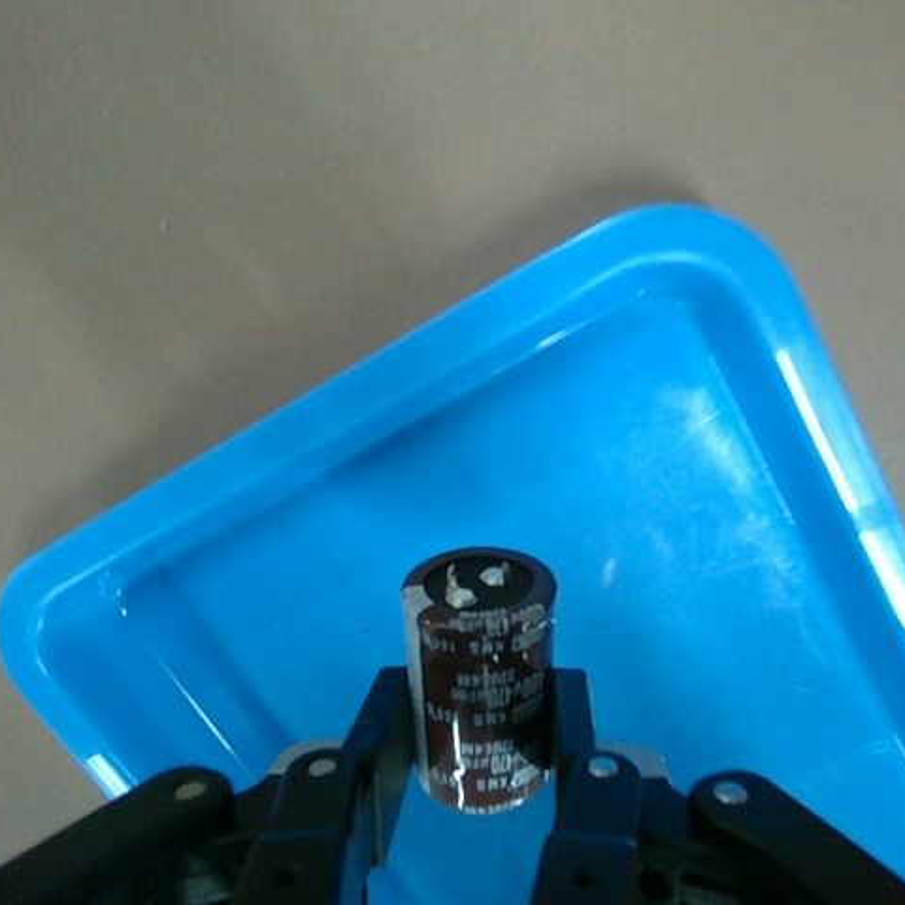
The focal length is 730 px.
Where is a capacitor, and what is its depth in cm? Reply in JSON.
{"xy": [479, 602], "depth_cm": 13.7}
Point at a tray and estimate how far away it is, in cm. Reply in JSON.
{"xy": [626, 415], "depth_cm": 22.1}
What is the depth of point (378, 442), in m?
0.228
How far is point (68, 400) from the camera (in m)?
0.233
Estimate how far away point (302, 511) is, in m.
0.237
